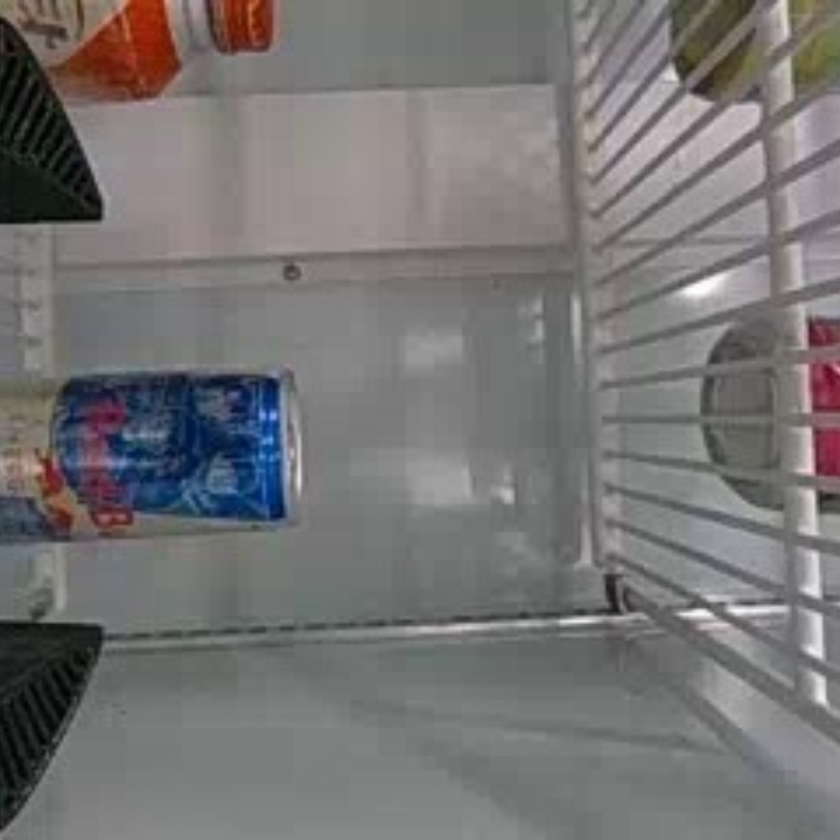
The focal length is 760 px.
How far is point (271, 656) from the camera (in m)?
0.347
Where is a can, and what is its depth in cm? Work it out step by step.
Location: (113, 456)
Edge pixels: (68, 380), (76, 541)
Span in the image = √((76 − 68)² + (541 − 380)²) = 161 px
Real span ≈ 4.9 cm
Distance from the camera = focal length × real span / span in the image = 760 × 4.9 / 161 = 23.1 cm
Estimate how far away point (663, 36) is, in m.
0.368
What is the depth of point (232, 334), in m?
0.392
